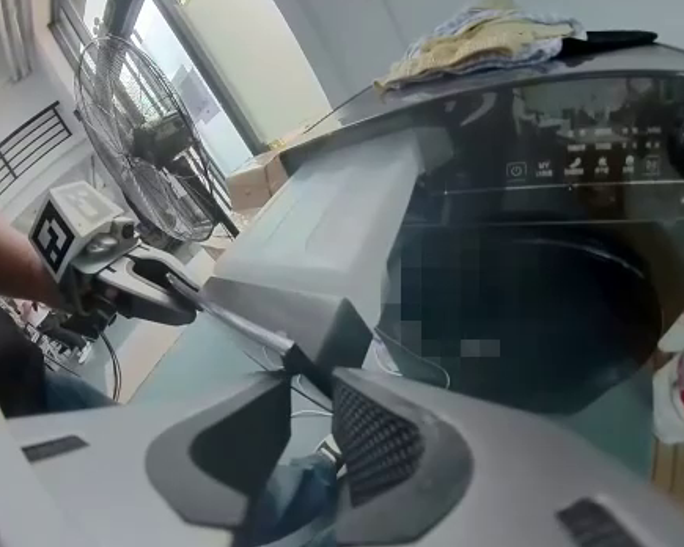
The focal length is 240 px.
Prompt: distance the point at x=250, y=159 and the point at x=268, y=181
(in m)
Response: 0.47 m

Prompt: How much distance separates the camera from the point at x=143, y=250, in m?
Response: 0.22 m

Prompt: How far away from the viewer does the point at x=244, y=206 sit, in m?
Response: 1.45 m

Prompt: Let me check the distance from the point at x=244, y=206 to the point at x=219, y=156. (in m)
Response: 0.96 m

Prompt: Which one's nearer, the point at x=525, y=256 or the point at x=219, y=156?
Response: The point at x=525, y=256

